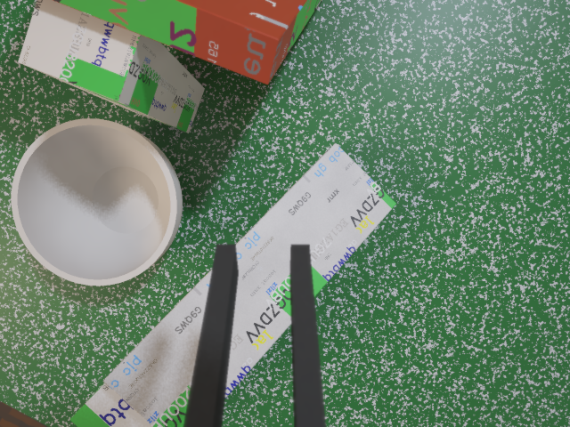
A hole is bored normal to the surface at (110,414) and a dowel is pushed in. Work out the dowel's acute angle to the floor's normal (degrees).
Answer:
0 deg.
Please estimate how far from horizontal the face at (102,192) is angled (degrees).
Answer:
0 deg.
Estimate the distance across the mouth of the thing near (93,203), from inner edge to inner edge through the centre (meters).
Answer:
0.099 m.
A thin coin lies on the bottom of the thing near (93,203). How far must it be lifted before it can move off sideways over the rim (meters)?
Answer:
0.044 m.
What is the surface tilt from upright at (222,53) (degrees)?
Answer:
46 deg.
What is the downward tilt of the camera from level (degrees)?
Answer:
85 deg.
